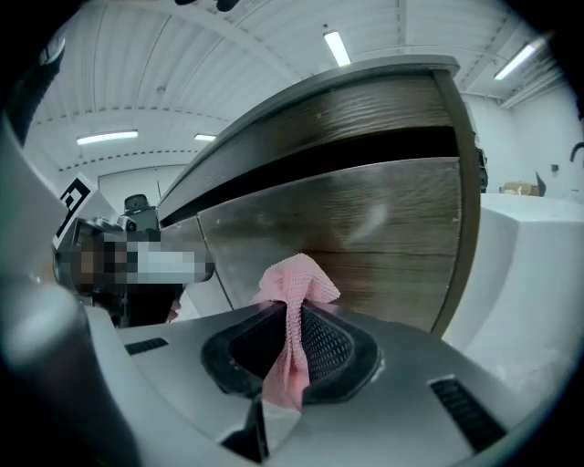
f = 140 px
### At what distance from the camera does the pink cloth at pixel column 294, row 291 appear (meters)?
0.097 meters

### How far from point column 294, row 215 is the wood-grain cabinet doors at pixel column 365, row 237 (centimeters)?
7.0 centimeters

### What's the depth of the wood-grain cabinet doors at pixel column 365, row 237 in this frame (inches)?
4.3 inches

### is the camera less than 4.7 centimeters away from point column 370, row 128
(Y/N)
N

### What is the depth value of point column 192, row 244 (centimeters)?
29.1 centimeters

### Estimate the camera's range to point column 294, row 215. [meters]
0.138 meters

